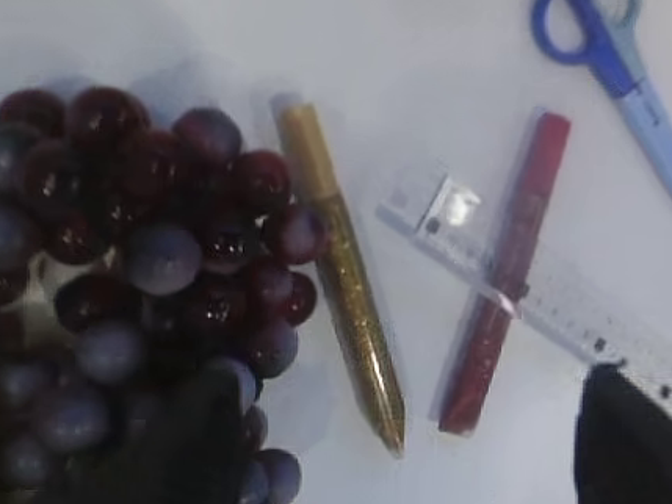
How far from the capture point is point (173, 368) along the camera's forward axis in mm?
214

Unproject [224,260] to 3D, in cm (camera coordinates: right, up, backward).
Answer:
(-2.9, -0.2, -20.6)

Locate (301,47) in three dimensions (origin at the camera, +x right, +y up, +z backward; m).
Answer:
(-0.012, 0.070, -0.264)

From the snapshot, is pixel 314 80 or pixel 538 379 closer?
pixel 314 80

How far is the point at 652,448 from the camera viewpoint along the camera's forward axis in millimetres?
91

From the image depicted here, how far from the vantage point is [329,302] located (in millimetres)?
274

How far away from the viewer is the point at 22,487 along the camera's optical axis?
21.3cm

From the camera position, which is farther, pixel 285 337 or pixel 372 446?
pixel 372 446

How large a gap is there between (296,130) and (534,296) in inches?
4.64

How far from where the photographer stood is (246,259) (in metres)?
0.211

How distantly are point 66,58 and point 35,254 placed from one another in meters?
0.068

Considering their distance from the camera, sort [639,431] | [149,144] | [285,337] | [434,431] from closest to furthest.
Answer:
[639,431]
[149,144]
[285,337]
[434,431]

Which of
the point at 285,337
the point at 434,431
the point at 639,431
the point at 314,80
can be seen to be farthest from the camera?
the point at 434,431

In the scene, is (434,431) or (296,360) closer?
(296,360)

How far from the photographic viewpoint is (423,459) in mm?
294

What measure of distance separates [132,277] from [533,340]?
0.174 meters

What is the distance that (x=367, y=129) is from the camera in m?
0.275

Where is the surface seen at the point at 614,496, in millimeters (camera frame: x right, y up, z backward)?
(37, -32, -101)

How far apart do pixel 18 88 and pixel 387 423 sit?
0.526 ft

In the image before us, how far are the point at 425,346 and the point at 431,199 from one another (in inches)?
2.31

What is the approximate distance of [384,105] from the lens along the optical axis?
0.906 feet

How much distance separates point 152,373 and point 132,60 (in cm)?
9.8

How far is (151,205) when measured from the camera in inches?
7.78
